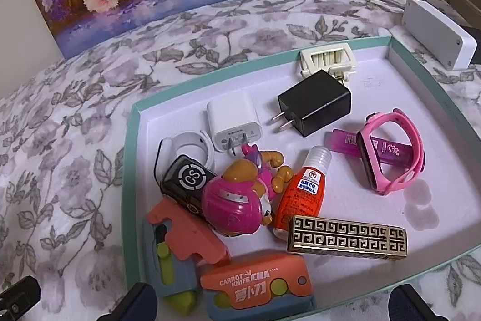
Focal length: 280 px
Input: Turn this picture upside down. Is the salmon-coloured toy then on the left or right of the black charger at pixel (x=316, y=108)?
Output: right
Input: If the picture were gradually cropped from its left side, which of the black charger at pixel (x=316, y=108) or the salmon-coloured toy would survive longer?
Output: the black charger
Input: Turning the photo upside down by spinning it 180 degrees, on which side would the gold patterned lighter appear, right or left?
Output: left
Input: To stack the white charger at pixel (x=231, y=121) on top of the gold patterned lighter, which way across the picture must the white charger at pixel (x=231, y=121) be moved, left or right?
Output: right
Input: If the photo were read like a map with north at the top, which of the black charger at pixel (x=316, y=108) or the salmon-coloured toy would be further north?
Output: the black charger
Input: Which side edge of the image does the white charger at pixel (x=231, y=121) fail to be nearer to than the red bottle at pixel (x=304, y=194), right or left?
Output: right
